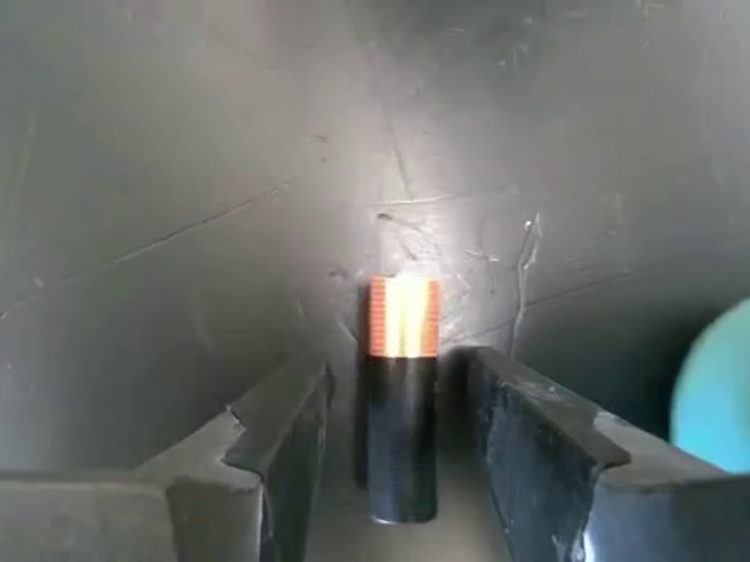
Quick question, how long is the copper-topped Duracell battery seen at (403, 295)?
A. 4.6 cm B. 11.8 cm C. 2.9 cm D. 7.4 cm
A
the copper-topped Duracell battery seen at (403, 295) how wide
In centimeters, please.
1.2 cm
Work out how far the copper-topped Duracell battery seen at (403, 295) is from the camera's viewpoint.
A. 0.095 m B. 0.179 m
A
